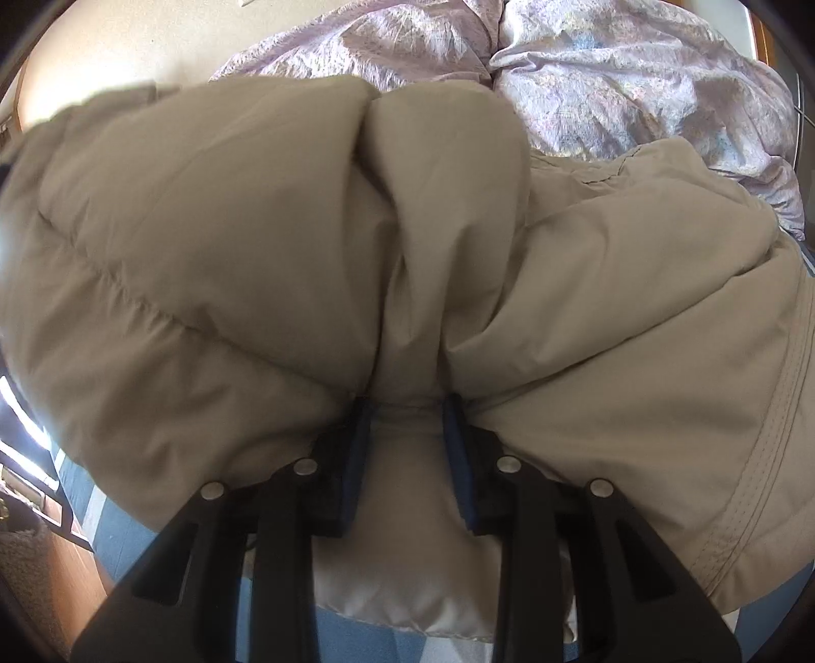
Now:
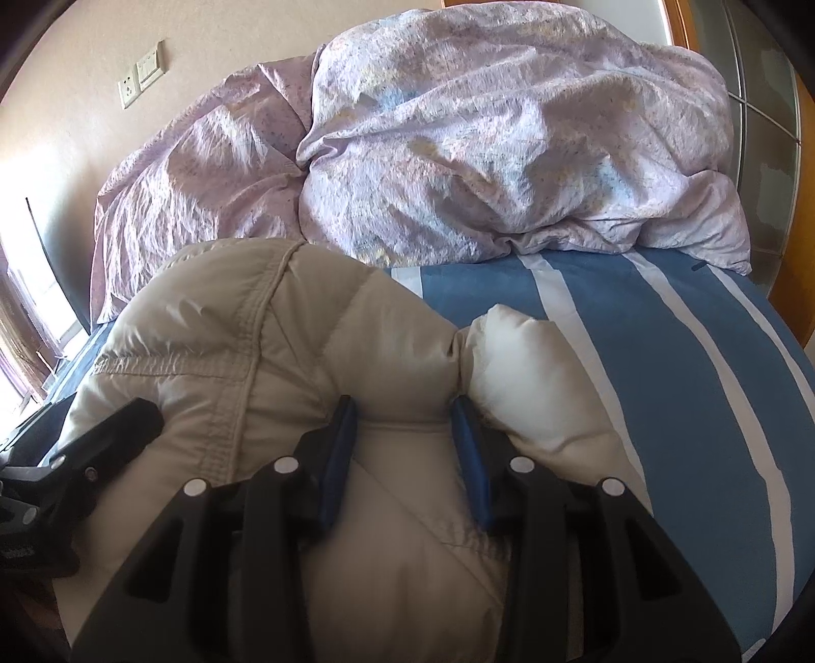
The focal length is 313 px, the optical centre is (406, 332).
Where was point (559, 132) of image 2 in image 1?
[702, 102]
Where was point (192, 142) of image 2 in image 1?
[371, 27]
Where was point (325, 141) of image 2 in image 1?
[528, 55]
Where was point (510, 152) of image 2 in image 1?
[674, 106]
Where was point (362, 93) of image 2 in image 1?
[563, 30]
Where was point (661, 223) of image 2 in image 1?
[751, 183]
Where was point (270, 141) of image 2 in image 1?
[468, 43]
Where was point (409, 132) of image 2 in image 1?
[597, 70]
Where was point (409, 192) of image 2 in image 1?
[609, 111]
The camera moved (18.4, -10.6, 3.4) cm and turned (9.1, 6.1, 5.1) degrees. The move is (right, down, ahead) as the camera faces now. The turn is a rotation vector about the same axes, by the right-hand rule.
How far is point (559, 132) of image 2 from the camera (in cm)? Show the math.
Match in image 1: (702, 102)
Lens distortion: too large to triangulate
Estimated depth ≈ 20.8 cm
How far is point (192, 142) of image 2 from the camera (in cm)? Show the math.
Match in image 1: (371, 27)
Lens distortion: too large to triangulate
Estimated depth ≈ 30.4 cm
